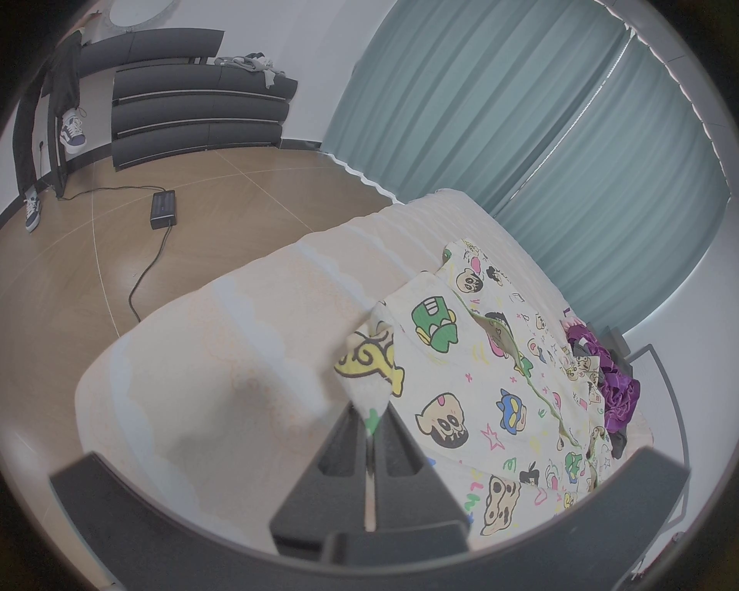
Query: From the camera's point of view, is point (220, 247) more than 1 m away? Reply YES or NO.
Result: NO.
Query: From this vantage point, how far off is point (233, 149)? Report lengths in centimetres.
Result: 101.2 cm.
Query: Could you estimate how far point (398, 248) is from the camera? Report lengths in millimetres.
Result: 228 mm.
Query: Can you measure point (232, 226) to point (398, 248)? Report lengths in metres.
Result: 0.749 m.
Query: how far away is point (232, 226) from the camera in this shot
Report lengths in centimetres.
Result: 66.5 cm.
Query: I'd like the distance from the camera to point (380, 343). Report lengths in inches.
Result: 4.1 in.
